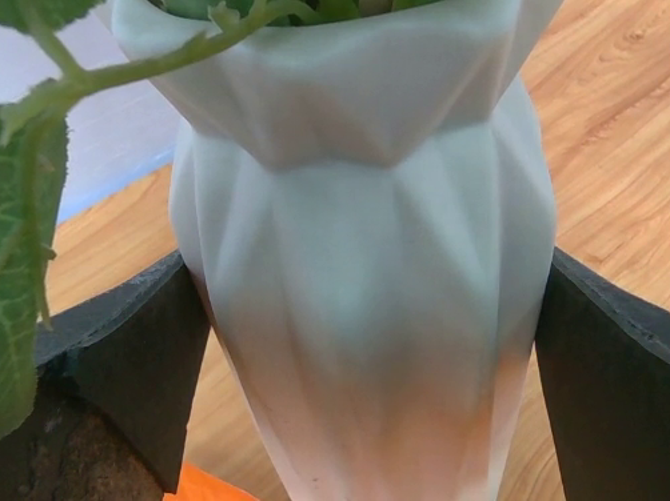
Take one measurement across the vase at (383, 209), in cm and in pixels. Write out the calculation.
Actual size ≈ 6.9 cm
Edge pixels: (168, 209), (555, 209)
Size in the image = 555 − 168 = 387 px
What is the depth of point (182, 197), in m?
0.10
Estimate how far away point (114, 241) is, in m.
0.36
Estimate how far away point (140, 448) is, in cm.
9.6
